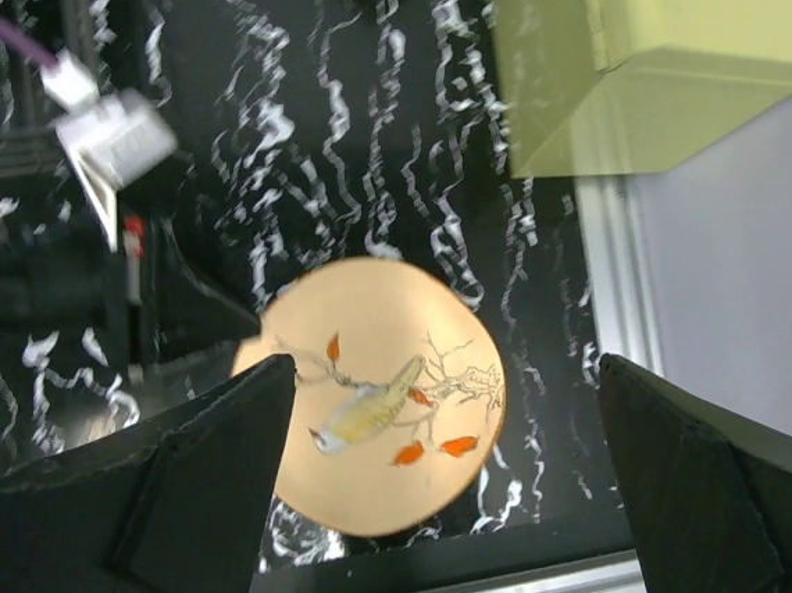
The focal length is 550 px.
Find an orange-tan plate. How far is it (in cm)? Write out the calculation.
Position in the image: (396, 418)
Edges: (331, 264), (421, 520)
Size in pixels = √((421 - 331)² + (520 - 264)²) = 271 px
True size ≈ 20.6 cm
Depth = focal length × true size / size in pixels = 550 × 20.6 / 271 = 41.8 cm
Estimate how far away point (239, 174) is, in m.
0.435
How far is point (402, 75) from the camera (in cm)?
47.3
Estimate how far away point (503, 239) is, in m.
0.471
